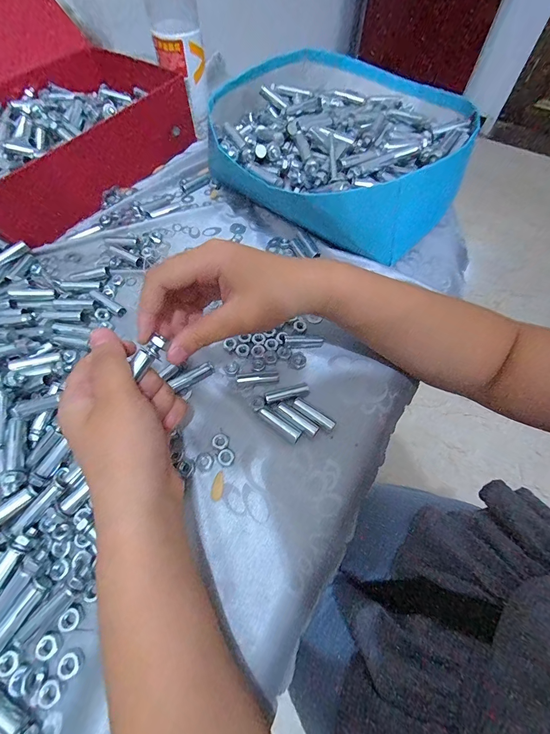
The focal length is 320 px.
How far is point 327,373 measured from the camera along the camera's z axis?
0.300 meters

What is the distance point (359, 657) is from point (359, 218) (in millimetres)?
450

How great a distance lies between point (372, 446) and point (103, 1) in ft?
4.480

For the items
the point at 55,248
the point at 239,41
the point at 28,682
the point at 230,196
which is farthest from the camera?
the point at 239,41

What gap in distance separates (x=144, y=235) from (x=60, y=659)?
38.0cm

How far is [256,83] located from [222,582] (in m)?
0.526

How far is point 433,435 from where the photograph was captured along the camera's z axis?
1056 mm

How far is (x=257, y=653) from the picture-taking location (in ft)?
0.671

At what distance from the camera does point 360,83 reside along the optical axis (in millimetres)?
427

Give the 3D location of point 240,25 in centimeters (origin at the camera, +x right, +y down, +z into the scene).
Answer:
(-11.5, -115.0, 109.1)

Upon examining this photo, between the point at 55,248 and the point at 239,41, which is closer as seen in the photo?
the point at 55,248

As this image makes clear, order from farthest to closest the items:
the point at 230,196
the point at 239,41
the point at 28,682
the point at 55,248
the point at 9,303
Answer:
the point at 239,41 > the point at 230,196 > the point at 55,248 > the point at 9,303 > the point at 28,682

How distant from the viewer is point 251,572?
22.5 cm

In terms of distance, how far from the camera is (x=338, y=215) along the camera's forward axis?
0.320m

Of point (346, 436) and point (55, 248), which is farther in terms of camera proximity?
point (55, 248)

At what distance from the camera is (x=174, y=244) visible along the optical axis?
382 millimetres

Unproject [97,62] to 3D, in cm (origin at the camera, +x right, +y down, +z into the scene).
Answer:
(-25.0, -42.8, 45.5)

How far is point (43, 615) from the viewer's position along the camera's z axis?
0.684 feet

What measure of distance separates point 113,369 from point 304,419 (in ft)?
0.495

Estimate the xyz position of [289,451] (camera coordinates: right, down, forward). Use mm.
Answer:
(12, 69, 265)

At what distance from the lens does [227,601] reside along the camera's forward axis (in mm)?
216

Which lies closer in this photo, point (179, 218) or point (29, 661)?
point (29, 661)

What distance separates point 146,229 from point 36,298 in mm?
141
